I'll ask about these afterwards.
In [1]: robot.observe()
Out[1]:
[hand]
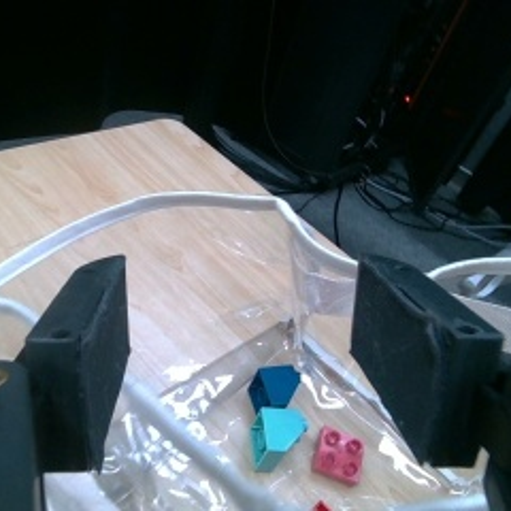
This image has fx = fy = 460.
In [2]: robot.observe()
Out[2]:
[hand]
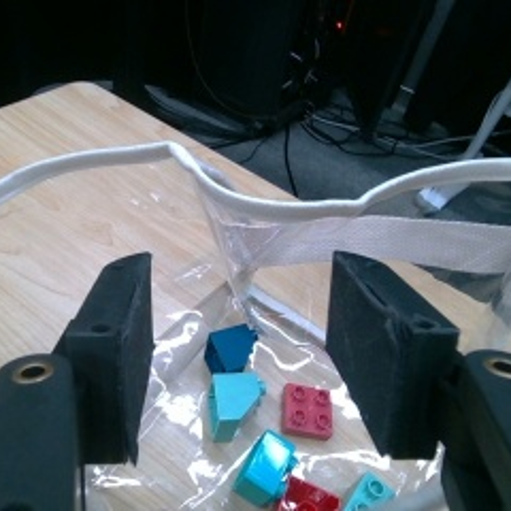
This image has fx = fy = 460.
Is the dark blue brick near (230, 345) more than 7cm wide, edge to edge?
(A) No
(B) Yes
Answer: (A) No
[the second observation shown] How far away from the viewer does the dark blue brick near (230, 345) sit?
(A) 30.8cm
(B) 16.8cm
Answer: (A) 30.8cm
